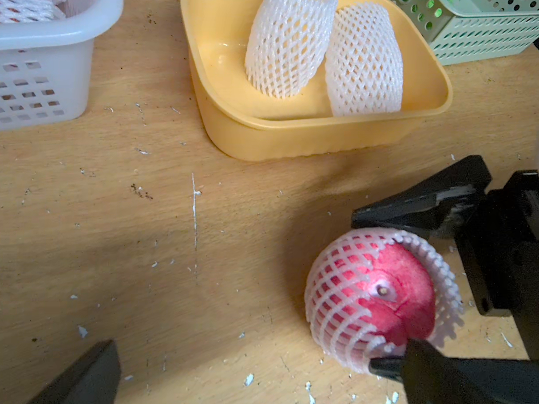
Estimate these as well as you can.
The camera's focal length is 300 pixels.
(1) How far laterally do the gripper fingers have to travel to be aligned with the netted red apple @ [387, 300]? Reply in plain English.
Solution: The lateral move that lines the hand up with the netted red apple @ [387, 300] is 7.0 cm right.
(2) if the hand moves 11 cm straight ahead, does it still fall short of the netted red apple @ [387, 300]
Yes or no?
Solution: no
